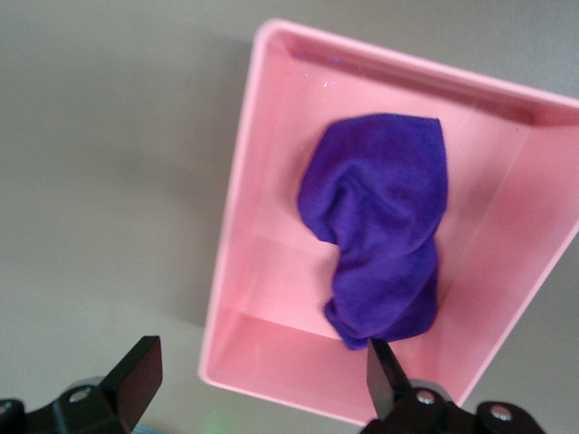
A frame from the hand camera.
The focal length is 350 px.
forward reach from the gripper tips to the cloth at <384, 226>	17.3 cm
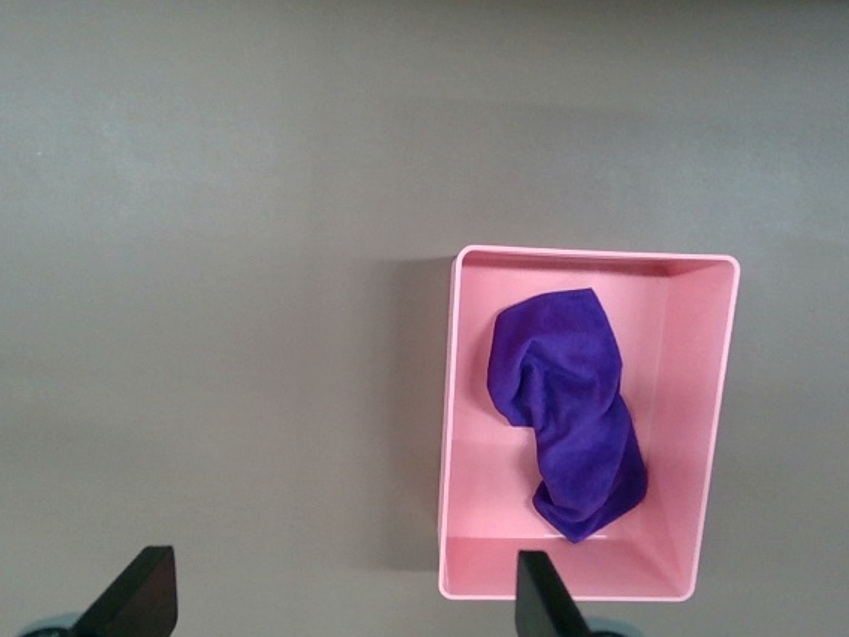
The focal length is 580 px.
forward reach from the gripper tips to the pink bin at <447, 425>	34.7 cm
